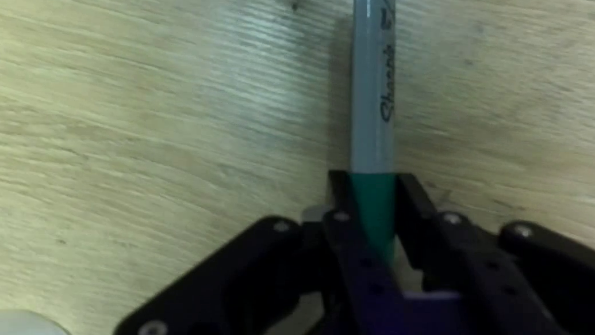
Quick one: depth of the green pen at (373, 106)? Round it. -> 16 cm
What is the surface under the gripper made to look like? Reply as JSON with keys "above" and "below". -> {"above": "gripper", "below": "wood-grain surface"}
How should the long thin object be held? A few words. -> gently, around its middle
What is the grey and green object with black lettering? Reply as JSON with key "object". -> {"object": "Sharpie marker"}
